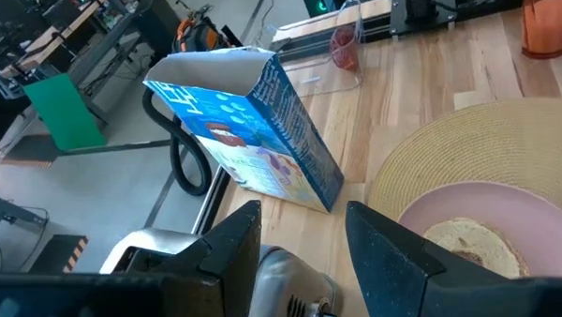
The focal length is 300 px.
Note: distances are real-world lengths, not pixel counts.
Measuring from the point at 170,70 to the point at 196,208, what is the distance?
5.527 ft

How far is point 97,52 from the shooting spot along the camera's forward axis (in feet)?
10.75

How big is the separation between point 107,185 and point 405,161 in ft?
9.14

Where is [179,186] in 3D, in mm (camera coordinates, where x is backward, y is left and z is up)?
(-2202, 740, -201)

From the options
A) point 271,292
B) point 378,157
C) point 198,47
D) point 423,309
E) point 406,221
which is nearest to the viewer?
point 423,309

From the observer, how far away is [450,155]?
45.6cm

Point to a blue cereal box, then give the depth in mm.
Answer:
[258, 131], 358 mm

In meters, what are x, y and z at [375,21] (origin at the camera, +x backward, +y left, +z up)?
(-0.732, -0.227, 0.331)

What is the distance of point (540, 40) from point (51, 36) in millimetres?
3701

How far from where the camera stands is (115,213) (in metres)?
2.34

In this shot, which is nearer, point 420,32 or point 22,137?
point 420,32

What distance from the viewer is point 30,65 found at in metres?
2.69

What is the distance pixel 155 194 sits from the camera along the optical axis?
7.422ft

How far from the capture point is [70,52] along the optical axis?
302.3 centimetres

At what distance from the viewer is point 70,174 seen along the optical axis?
3.07 m

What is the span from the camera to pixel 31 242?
259.9 cm

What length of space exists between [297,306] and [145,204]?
7.295 feet

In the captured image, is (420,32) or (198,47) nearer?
(420,32)
